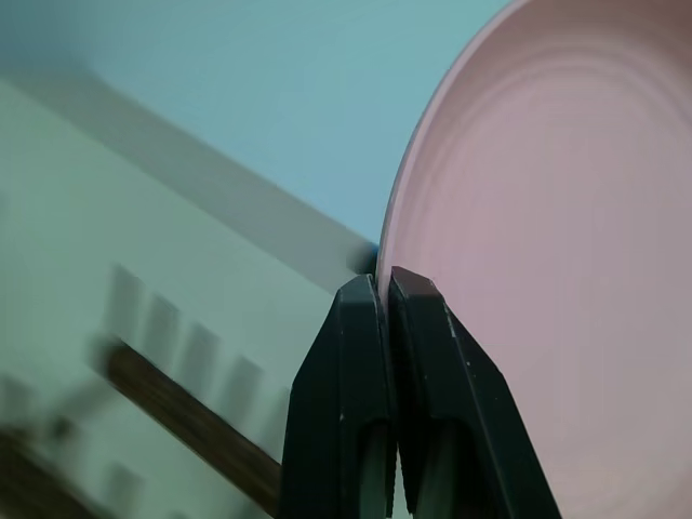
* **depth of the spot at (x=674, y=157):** 0.149 meters
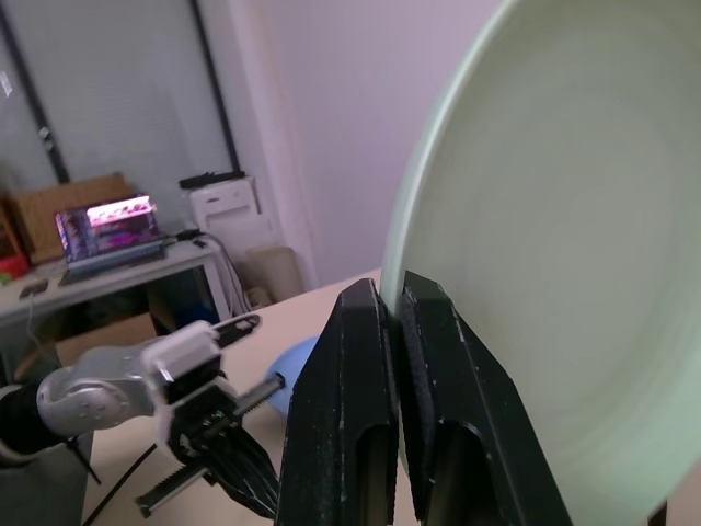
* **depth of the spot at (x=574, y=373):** 0.145 meters
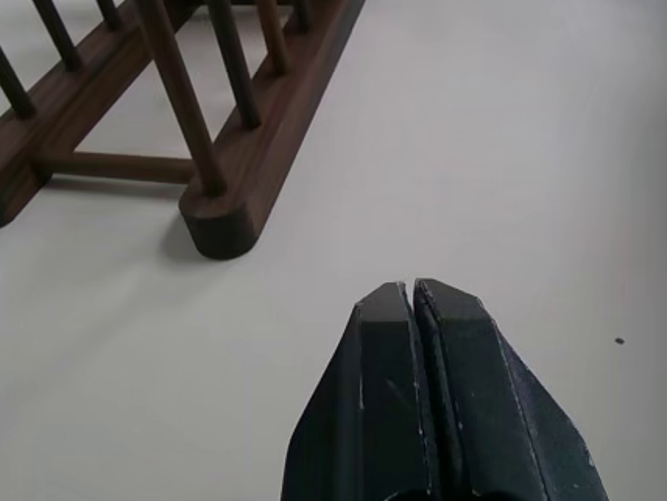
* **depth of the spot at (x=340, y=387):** 0.072 meters
